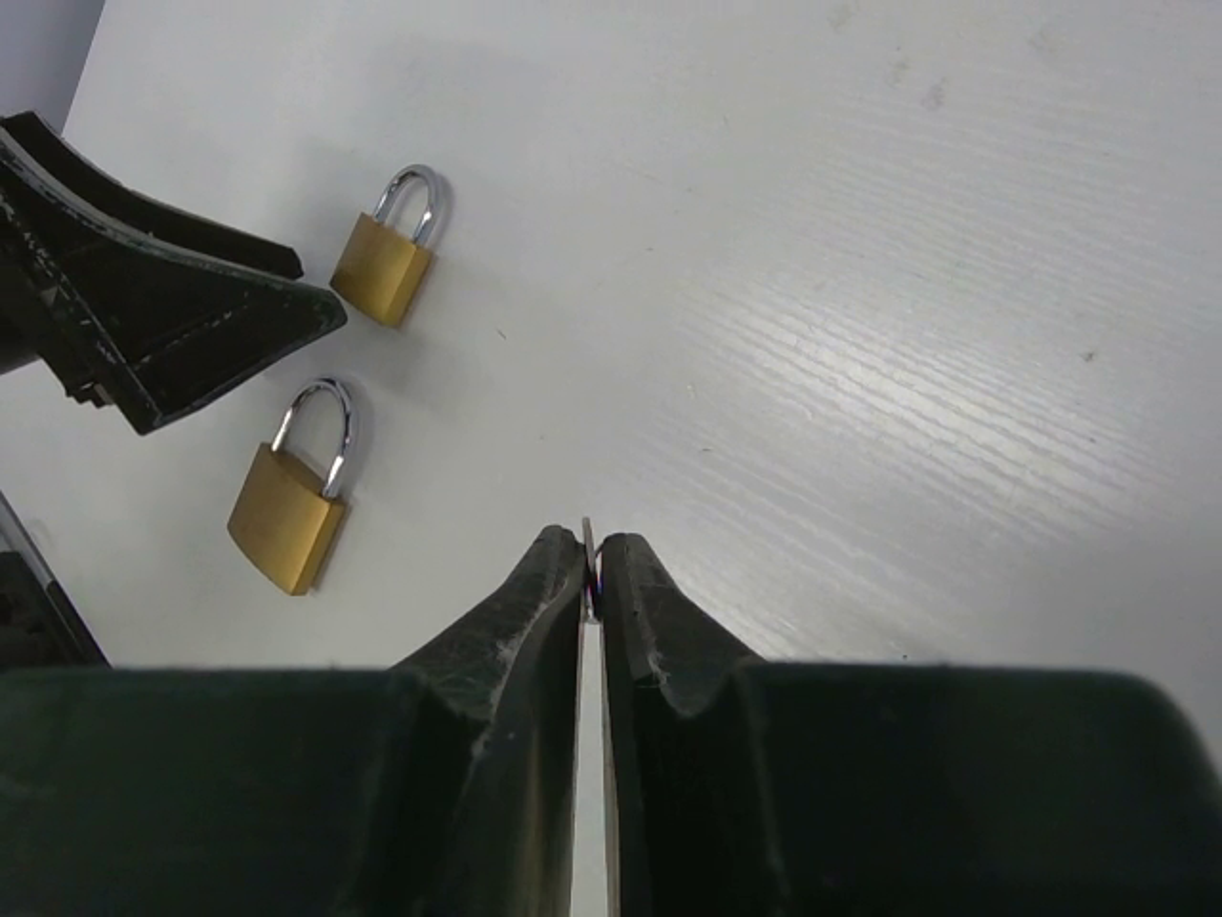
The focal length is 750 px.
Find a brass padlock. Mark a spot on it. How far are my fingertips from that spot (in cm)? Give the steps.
Where the fingertips would meet: at (593, 546), depth ≈ 14.9 cm
Brass padlock: at (287, 516), depth ≈ 36.0 cm
Ahead = object depth − fingertip depth = 36.0 − 14.9 = 21.1 cm
Right of the fingertips ≈ -15.1 cm
Down from the fingertips ≈ 1.2 cm
Straight-line distance = √(ahead² + right² + down²) = √(21.1² + (-15.1)² + 1.2²) = 26.0 cm
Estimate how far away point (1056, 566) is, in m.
0.203
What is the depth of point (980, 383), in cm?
21.8
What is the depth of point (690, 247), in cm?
27.3
